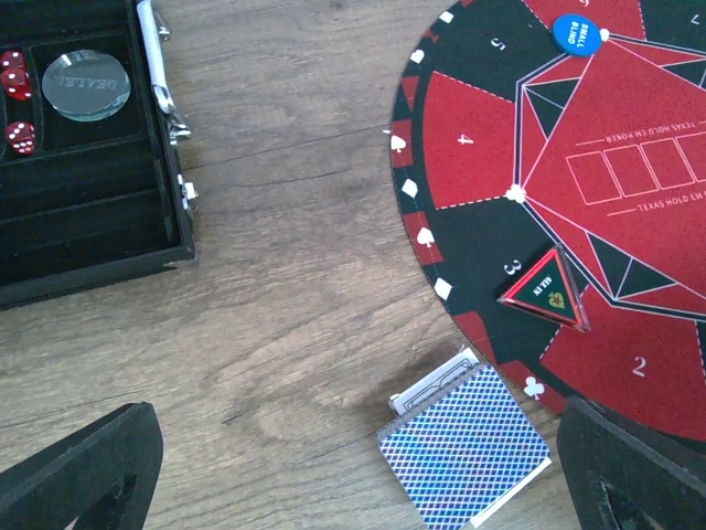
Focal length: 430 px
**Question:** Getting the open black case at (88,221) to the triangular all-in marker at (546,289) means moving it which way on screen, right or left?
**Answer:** Right.

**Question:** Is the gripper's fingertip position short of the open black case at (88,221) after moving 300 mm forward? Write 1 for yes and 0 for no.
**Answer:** 0

